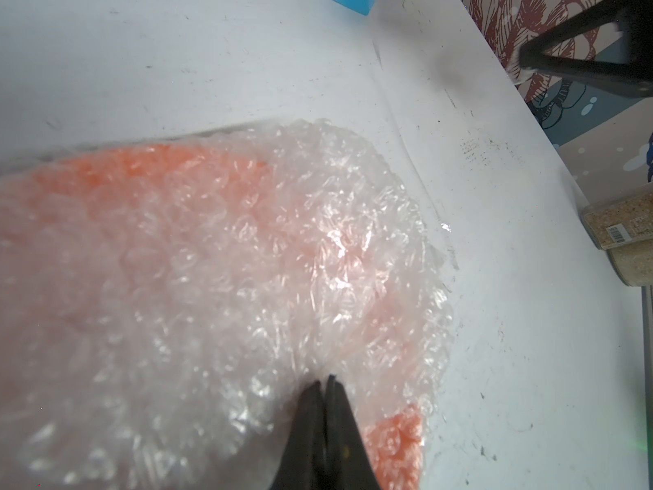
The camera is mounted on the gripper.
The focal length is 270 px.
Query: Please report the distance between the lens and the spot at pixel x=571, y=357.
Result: 22.8 centimeters, roughly.
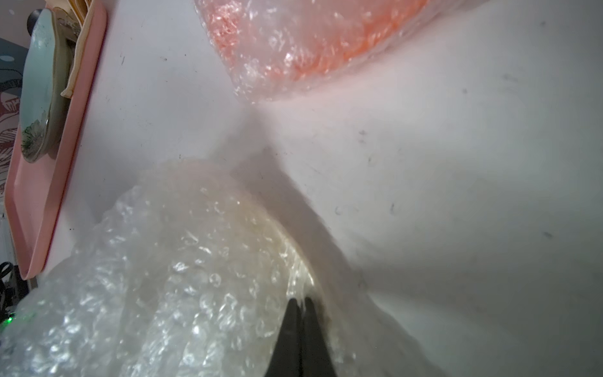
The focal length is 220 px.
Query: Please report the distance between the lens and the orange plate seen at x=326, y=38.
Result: 8.0 centimeters, roughly.
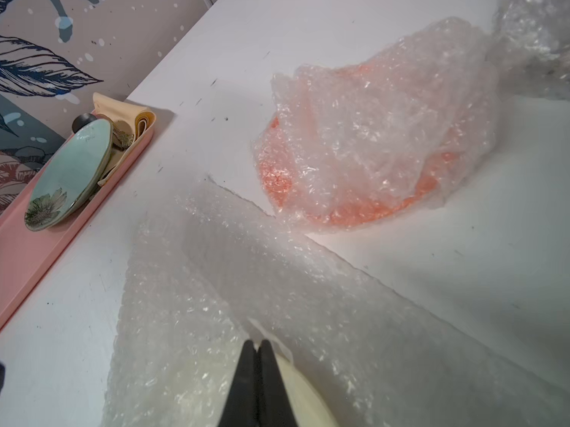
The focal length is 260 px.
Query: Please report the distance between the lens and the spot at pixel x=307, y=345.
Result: 17.1 centimeters, roughly.
